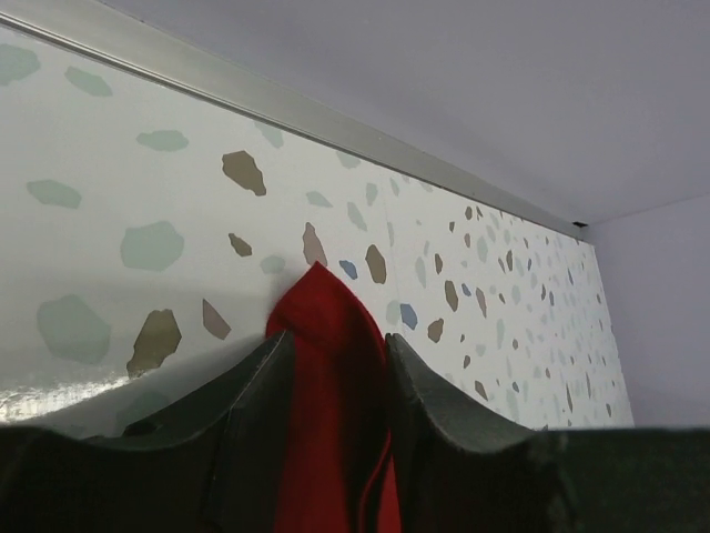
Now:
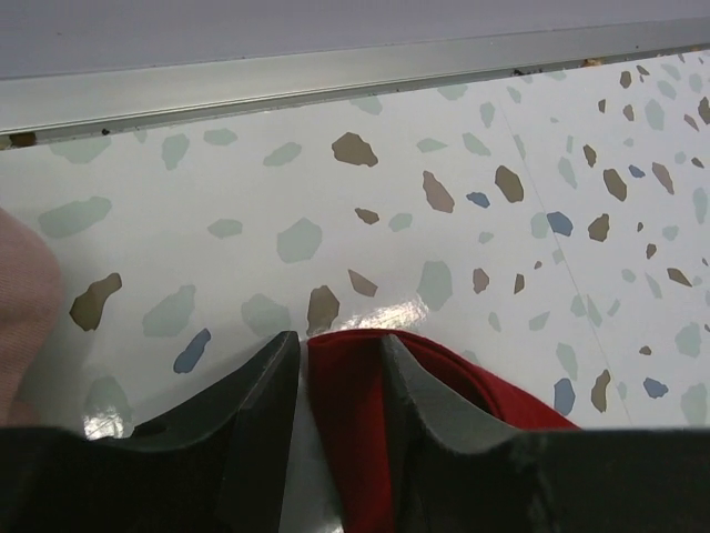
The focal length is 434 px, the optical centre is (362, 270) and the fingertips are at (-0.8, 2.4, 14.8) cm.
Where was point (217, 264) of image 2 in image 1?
[24, 237]
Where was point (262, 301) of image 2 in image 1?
[76, 307]
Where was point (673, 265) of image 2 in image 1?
[479, 379]
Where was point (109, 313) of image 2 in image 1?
out of view
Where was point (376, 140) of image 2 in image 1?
[270, 172]
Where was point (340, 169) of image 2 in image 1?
[224, 184]
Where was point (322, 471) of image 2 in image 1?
out of view
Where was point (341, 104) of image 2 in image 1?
[244, 120]
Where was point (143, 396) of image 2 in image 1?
out of view
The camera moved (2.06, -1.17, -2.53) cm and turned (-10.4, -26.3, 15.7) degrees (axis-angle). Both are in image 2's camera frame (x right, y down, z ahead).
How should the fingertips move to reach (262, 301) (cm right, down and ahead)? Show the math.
Same point in image 1: (76, 307)
Lens distortion: small
Without the rotation = (76, 307) rotated by (10.4, 26.3, -15.7) degrees = (314, 267)
Shift in x = 314 - 262 = 52 px
Pixels from centre = 314 - 362 = -48 px
Depth = (focal length * move right - pixels from centre * move ahead) / shift = (434 * 2.06 - (-48) * (-2.53)) / 52 = (894.04 - 121.44) / 52 = 772.6 / 52 = 14.9 cm
Right of the camera = (x - centre x) * depth / focal length = (262 - 362) * 14.9 / 434 = -3.4 cm
Down from the camera = (y - centre y) * depth / focal length = (301 - 270) * 14.9 / 434 = 1.1 cm
Offset = (right, down, depth) - fingertips = (-3.4, 1.1, 14.9) - (-0.8, 2.4, 14.8) = (-2.6, -1.3, 0.1) cm
Between the fingers? maybe
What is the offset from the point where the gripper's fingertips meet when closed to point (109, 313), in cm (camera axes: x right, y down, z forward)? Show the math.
Same point in image 1: out of view, so can't triangulate
Depth by eye ~ 13.7 cm
Right of the camera = (x - centre x) * depth / focal length = (109 - 362) * 13.7 / 434 = -8.0 cm
Down from the camera = (y - centre y) * depth / focal length = (313 - 270) * 13.7 / 434 = 1.4 cm
Offset = (right, down, depth) - fingertips = (-8.0, 1.4, 13.7) - (-0.8, 2.4, 14.8) = (-7.2, -1.0, -1.1) cm
Between the fingers? no
